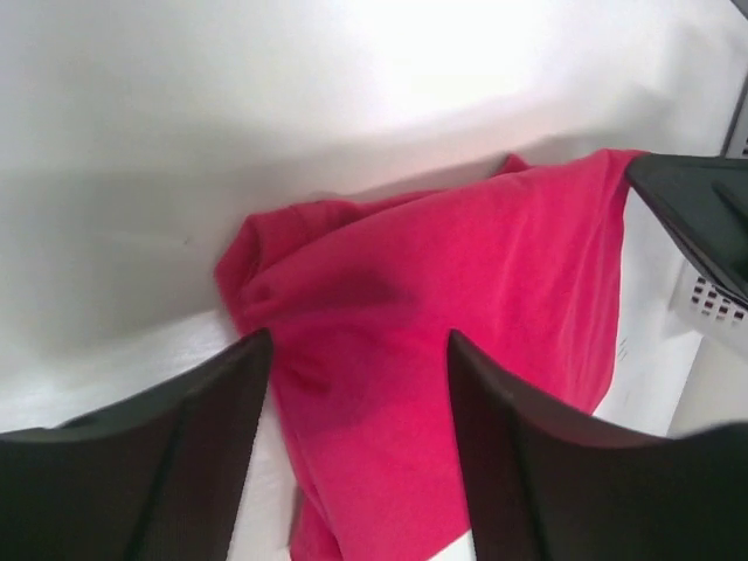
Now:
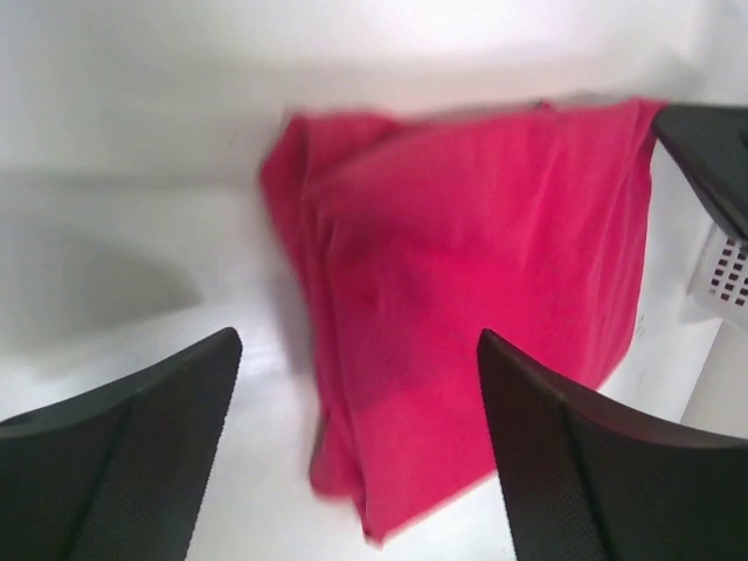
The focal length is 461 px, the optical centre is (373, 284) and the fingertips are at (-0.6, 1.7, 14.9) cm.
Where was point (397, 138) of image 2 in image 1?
[356, 220]
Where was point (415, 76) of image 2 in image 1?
[376, 154]
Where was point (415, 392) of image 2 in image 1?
[390, 462]
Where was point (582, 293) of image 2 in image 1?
[556, 348]
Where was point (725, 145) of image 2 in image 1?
[698, 197]
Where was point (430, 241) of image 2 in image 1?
[391, 321]
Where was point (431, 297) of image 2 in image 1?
[396, 375]
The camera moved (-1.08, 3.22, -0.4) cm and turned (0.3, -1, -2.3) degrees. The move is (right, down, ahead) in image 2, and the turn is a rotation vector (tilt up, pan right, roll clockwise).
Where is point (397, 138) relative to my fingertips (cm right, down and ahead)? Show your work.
Same point in image 1: (356, 220)
Lens distortion: small
With the camera's turn undone = (356, 220) rotated by (-0.3, 1, 2.3) degrees = (367, 222)
Shift in y = 222 − 138 = 84 px
Pixels from centre = 222 − 284 = -62 px
Depth = (focal length × move down − pixels from centre × move ahead) ÷ shift = (461 × 3.22 − (-62) × (-0.4)) ÷ 84 = (1484.42 − 24.8) ÷ 84 = 1459.62 ÷ 84 = 17.4 cm
Right of the camera = (x − centre x) × depth ÷ focal length = (397 − 373) × 17.4 ÷ 461 = 0.9 cm
Down from the camera = (y − centre y) × depth ÷ focal length = (138 − 284) × 17.4 ÷ 461 = -5.5 cm
Offset = (right, down, depth) − fingertips = (0.9, -5.5, 17.4) − (-0.6, 1.7, 14.9) = (1.5, -7.2, 2.5) cm
Between the fingers? no
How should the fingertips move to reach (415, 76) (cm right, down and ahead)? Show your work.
Same point in image 1: (376, 154)
Lens distortion: small
With the camera's turn undone = (376, 154) rotated by (-0.3, 1, 2.3) degrees = (389, 157)
Shift in y = 157 − 76 = 81 px
Pixels from centre = 157 − 284 = -127 px
Depth = (focal length × move down − pixels from centre × move ahead) ÷ shift = (461 × 3.22 − (-127) × (-0.4)) ÷ 81 = (1484.42 − 50.8) ÷ 81 = 1433.62 ÷ 81 = 17.7 cm
Right of the camera = (x − centre x) × depth ÷ focal length = (415 − 373) × 17.7 ÷ 461 = 1.6 cm
Down from the camera = (y − centre y) × depth ÷ focal length = (76 − 284) × 17.7 ÷ 461 = -8.0 cm
Offset = (right, down, depth) − fingertips = (1.6, -8.0, 17.7) − (-0.6, 1.7, 14.9) = (2.2, -9.7, 2.8) cm
Between the fingers? no
